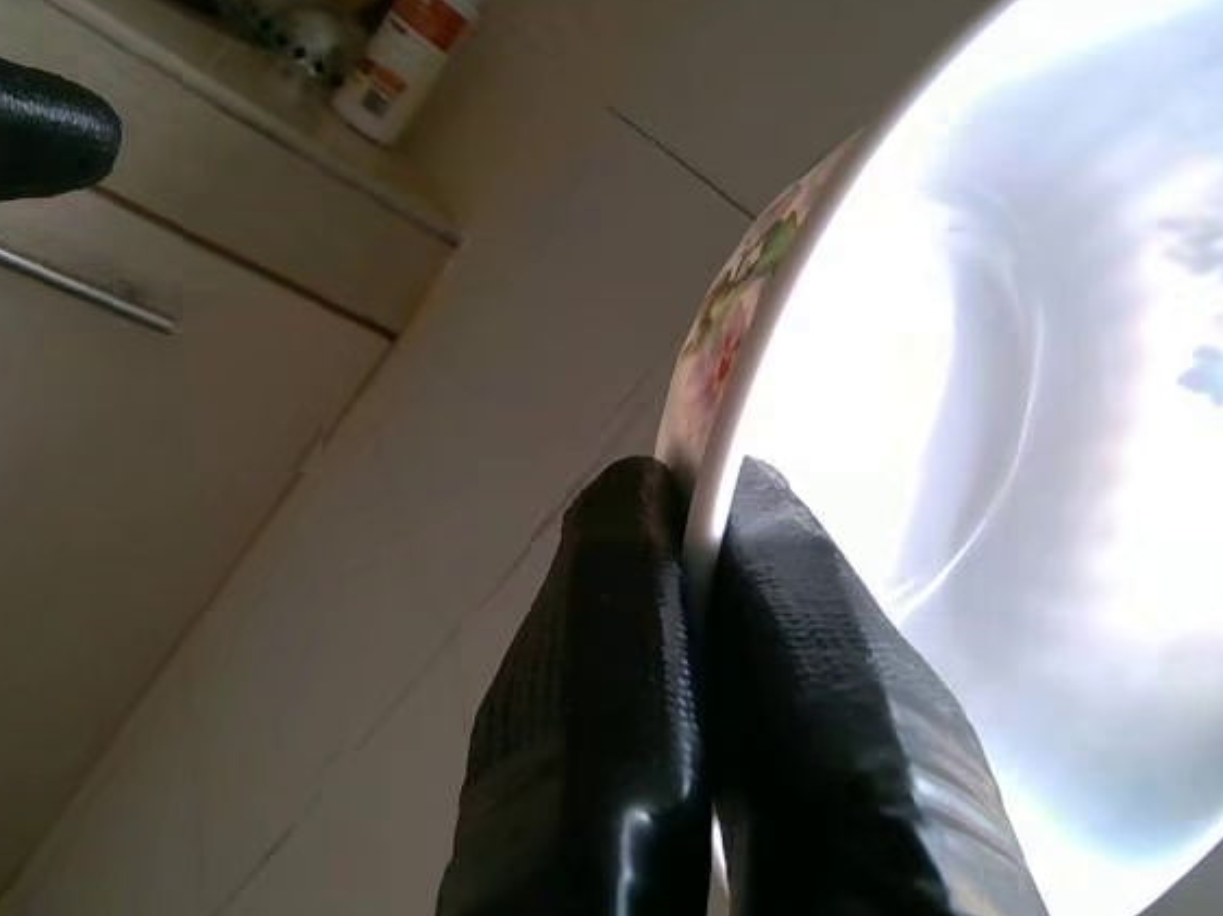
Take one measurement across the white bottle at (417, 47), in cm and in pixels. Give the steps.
Real span ≈ 5.4 cm
Edges: (383, 24), (442, 64)
Apparent span = √((442 - 383)² + (64 - 24)²) = 71 px
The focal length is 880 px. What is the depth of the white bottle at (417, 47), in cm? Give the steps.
Distance = focal length × real span / apparent span = 880 × 5.4 / 71 = 66.9 cm
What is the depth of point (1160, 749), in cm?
14.8
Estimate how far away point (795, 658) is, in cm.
6.1
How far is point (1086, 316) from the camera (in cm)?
14.7
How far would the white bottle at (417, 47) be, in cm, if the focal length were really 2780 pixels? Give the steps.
Distance = focal length × real span / apparent span = 2780 × 5.4 / 71 = 211.4 cm
